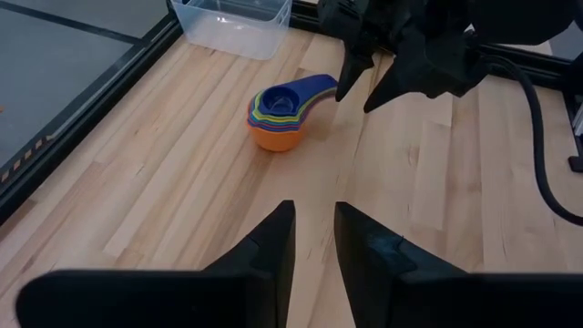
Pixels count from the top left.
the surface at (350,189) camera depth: 16in
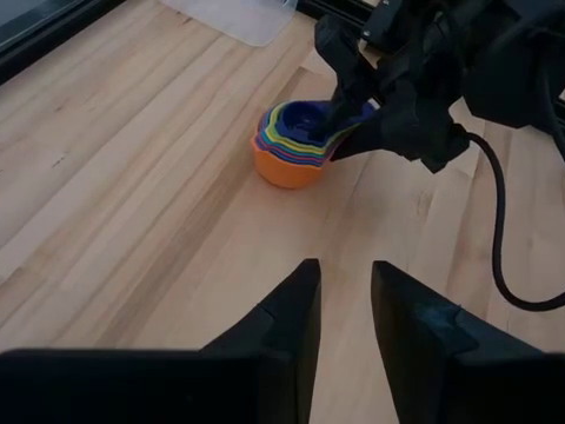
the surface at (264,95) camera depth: 19in
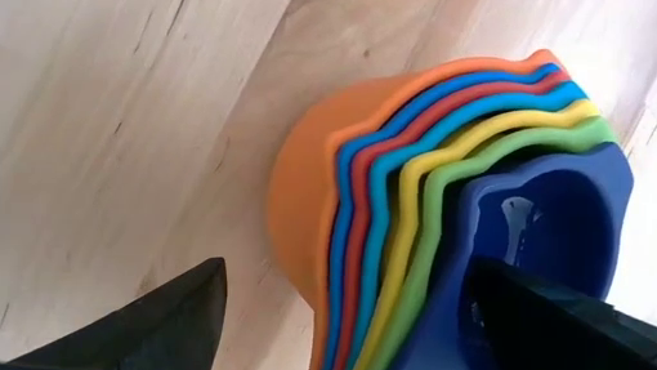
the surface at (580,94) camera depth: 4in
